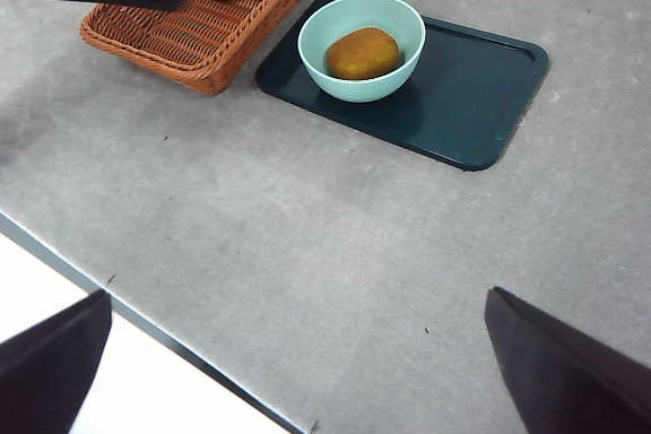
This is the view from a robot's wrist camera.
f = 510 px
To be placed on the dark tray at pixel column 470, row 93, does the wicker basket at pixel column 181, row 26 have to go down or up in the frame? Return JSON. -> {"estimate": "down"}
Which way does the wicker basket at pixel column 181, row 26 need to move, left or right, to be horizontally centred in the photo? Return JSON. -> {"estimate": "right"}
The dark tray at pixel column 470, row 93: which way does the golden fruit have to move to get there, right or left? Return JSON. -> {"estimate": "right"}
I need to know whether the golden fruit is too wide for fingers that open to 50 mm. Is it? Return JSON. -> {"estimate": true}
